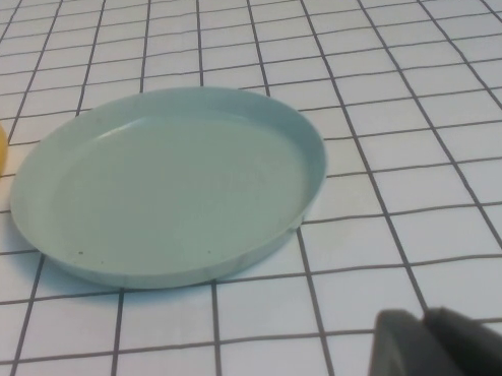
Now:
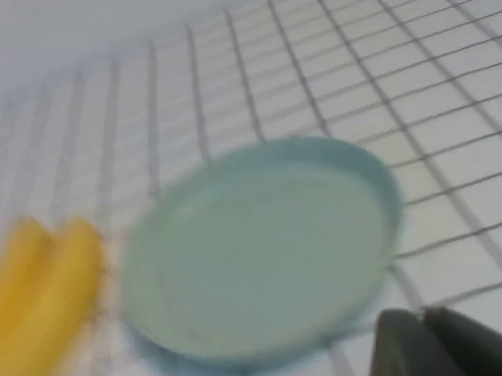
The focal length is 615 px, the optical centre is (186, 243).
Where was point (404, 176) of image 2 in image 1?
[332, 149]
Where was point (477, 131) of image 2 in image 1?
[411, 123]
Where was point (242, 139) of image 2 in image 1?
[183, 81]
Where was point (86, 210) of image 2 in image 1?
[3, 115]
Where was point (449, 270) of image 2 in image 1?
[352, 244]
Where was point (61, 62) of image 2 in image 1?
out of view
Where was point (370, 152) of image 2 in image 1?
[305, 117]
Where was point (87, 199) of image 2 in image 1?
[7, 104]
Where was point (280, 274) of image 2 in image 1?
[189, 216]
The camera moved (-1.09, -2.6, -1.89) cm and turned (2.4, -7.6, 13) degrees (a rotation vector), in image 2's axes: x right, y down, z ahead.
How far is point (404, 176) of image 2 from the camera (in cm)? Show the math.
Match in image 1: (332, 149)
Lens distortion: small
Without the rotation = (332, 149) rotated by (-2.4, 7.6, -13) degrees = (396, 131)
Disparity in y = 131 - 176 = -45 px
Pixels from centre = 131 - 243 = -112 px
Depth = (focal length * move down - pixels from centre * move ahead) / disparity = (615 * (-2.6) - (-112) * (-1.89)) / (-45) = (-1599 - 211.68) / (-45) = -1810.68 / (-45) = 40.2 cm
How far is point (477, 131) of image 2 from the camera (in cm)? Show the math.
Match in image 1: (411, 123)
Lens distortion: small
Without the rotation = (411, 123) rotated by (-2.4, 7.6, -13) degrees = (473, 84)
Disparity in y = 84 - 131 = -47 px
Pixels from centre = 84 - 243 = -159 px
Depth = (focal length * move down - pixels from centre * move ahead) / disparity = (615 * (-2.6) - (-159) * (-1.89)) / (-47) = (-1599 - 300.51) / (-47) = -1899.51 / (-47) = 40.4 cm
